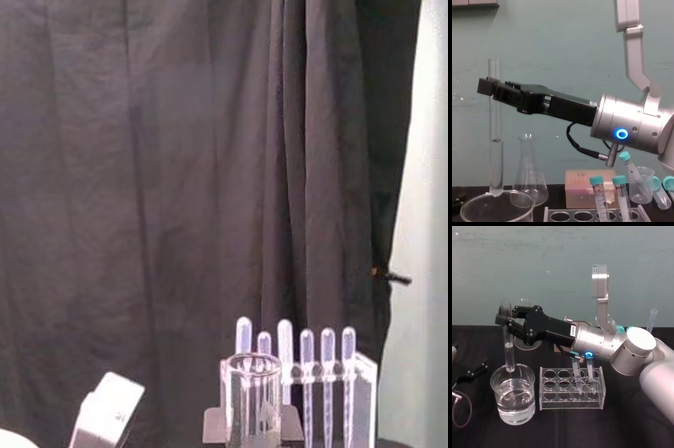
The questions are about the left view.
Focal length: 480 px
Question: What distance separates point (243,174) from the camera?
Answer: ~1.082 m

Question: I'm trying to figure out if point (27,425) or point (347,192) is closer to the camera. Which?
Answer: point (347,192)

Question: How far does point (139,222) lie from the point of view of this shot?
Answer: ~1.156 m

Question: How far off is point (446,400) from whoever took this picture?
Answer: ~1.110 m

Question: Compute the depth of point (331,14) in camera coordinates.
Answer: ~0.832 m

